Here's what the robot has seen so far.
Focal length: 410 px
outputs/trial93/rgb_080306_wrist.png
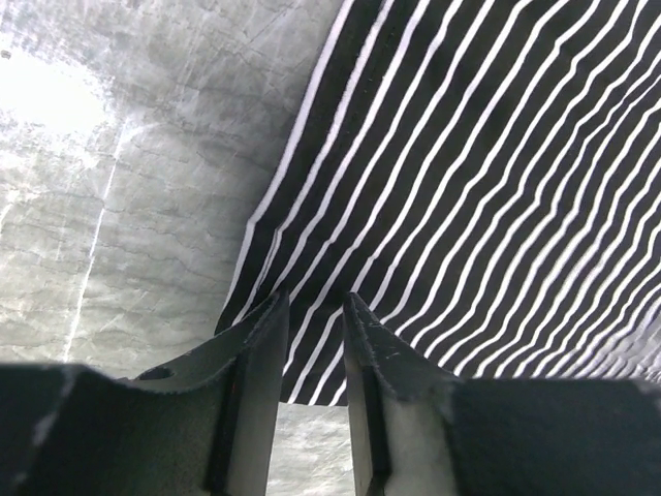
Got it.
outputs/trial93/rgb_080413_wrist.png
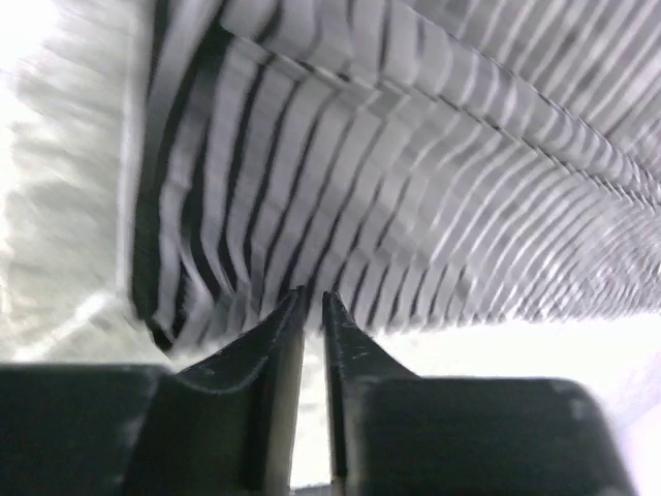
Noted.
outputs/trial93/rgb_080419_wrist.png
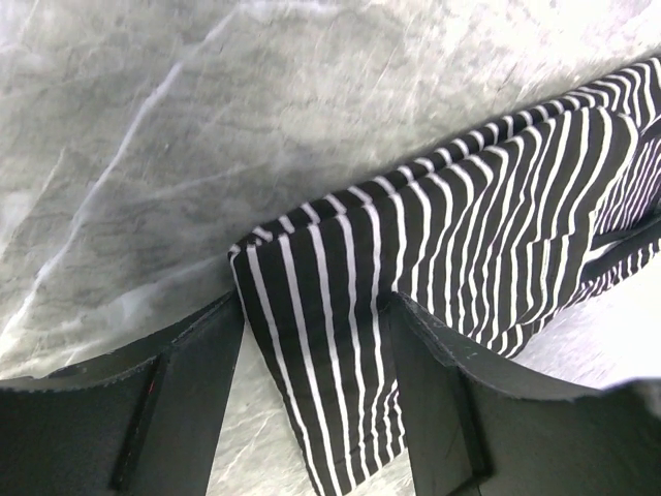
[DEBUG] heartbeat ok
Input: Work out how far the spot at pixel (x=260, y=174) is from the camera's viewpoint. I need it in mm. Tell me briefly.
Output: Roughly 129 mm.
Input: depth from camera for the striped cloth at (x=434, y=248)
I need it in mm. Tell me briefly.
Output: 168 mm or so.
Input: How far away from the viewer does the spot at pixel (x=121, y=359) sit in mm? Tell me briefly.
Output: Approximately 82 mm.
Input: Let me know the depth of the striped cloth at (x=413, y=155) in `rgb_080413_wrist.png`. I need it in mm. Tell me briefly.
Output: Depth: 148 mm.
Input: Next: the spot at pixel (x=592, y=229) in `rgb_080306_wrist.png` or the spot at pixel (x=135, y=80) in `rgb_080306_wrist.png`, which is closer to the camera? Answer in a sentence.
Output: The spot at pixel (x=135, y=80) in `rgb_080306_wrist.png` is in front.
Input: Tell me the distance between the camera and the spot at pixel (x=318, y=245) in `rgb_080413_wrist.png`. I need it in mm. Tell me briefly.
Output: Maybe 155 mm.
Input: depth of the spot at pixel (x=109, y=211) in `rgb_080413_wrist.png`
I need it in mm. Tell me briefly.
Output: Estimated at 117 mm.
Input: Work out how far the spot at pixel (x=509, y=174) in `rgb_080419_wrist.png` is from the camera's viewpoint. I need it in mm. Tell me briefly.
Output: Around 172 mm.
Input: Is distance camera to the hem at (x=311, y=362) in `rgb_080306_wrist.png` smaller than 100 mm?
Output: nope
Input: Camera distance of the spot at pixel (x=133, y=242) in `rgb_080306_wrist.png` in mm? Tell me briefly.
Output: Roughly 123 mm.
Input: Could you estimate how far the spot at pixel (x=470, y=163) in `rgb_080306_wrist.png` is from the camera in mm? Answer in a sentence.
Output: I'd estimate 144 mm.
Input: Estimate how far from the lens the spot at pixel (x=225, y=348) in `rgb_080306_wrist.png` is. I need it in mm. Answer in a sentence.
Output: The depth is 90 mm.
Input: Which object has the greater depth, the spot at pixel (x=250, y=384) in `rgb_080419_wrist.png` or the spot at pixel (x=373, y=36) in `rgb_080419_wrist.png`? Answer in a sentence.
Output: The spot at pixel (x=250, y=384) in `rgb_080419_wrist.png` is further away.
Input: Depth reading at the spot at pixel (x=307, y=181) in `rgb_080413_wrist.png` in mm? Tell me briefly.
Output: Looks like 137 mm.
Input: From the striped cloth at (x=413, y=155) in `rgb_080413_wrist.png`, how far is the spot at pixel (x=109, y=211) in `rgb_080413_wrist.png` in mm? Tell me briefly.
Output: About 102 mm, straight-line.
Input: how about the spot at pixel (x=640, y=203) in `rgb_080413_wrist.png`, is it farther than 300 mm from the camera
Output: nope
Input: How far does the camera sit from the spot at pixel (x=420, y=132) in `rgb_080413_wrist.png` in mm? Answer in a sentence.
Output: The depth is 143 mm.
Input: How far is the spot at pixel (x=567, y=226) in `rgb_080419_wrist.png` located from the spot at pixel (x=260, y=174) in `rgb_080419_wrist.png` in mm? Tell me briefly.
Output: Close to 170 mm.
